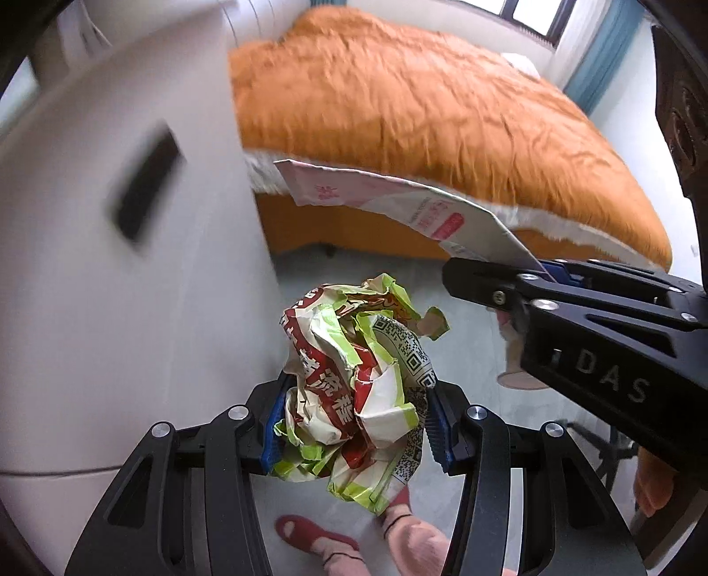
(1) Locate the orange-covered bed with one point. Answer None if you can't see it.
Solution: [421, 111]
(2) I want to know how far the spot at pixel [255, 456] is from the camera. Give it in cm. Just the number.
Solution: 6.0
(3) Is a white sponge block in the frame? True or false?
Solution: false
